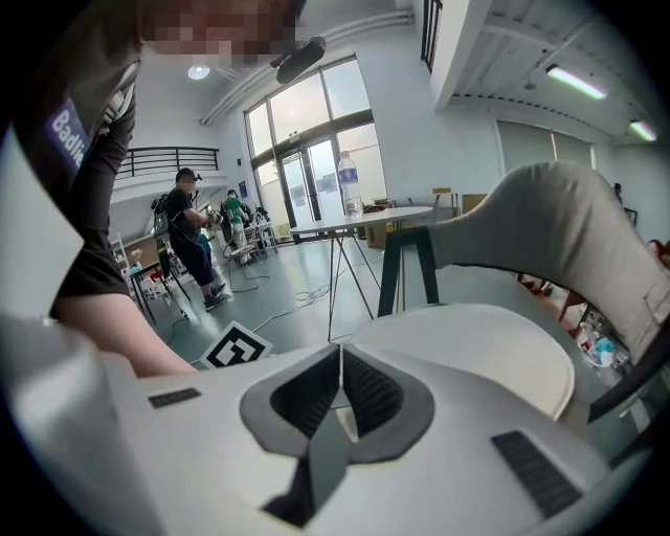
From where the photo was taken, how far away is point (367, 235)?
2566 millimetres

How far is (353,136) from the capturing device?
280.6 centimetres

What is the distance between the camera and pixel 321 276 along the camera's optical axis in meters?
1.815

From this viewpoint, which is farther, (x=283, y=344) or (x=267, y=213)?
(x=267, y=213)

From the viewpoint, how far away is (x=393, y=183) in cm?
273.1

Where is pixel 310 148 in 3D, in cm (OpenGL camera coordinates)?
(-70.8, 275.9, -315.8)

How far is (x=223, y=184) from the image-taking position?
375.8 cm

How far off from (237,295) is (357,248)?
1.945 meters

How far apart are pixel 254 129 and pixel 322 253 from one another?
433.0 cm

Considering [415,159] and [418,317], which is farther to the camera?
[415,159]

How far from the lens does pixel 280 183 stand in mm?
3686

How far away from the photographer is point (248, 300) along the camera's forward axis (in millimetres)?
1572

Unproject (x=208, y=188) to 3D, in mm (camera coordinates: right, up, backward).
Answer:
(-4054, 2367, -3728)

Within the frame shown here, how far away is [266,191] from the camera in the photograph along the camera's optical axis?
3.946m

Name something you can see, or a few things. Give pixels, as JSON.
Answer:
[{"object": "cushion", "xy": [492, 357]}]

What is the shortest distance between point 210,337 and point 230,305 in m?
0.523

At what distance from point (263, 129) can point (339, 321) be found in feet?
16.931

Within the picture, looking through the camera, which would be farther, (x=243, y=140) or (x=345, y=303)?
(x=243, y=140)
